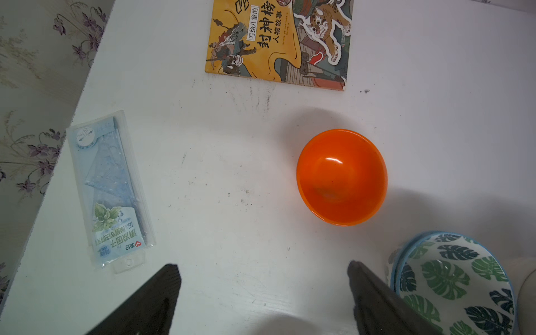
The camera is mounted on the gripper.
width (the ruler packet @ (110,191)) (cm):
8.9
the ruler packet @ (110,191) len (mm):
220
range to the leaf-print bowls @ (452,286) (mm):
238
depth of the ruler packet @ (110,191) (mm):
277
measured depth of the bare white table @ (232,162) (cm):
28.8
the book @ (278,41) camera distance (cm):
30.9
